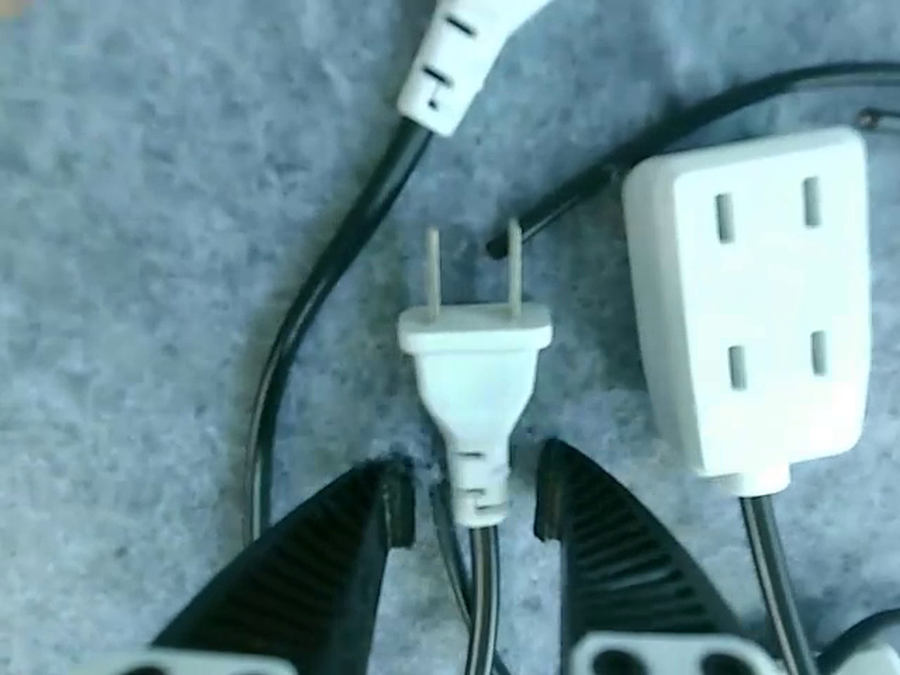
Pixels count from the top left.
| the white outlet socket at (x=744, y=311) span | 5.5 cm |
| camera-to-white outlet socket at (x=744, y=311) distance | 9.0 cm |
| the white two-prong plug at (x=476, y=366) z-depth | 10.0 cm |
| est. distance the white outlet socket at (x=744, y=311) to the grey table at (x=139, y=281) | 9.2 cm |
